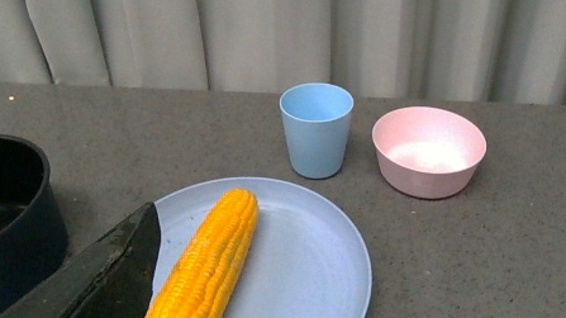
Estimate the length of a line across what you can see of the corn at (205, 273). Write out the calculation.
True size ≈ 4.6 cm
Edge pixels: (180, 259), (232, 290)
Size in pixels = √((232 − 180)² + (290 − 259)²) = 61 px
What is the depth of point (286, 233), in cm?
47.1
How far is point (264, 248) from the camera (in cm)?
45.5
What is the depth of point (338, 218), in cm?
45.8
